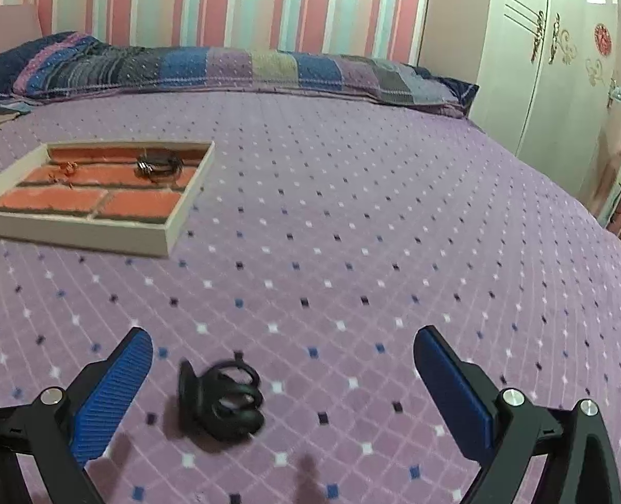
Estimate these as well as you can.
1. Distance from camera: which is greater, pixel (275,171) or pixel (270,350)?
pixel (275,171)
2. Compared with pixel (421,36), is pixel (358,306) closer to the camera?
yes
3. Pixel (289,111) or pixel (304,179), which one's closer?
pixel (304,179)
4. Based on this photo, what's the distance between pixel (289,111) and pixel (358,306), in centimeters? Round it.
70 cm
5. Straight-line distance, pixel (421,36) to pixel (304,179), in centimeters? Round it.
172 cm
6. Distance from pixel (270,350) to pixel (190,52), in centimeters? Round it.
117 cm
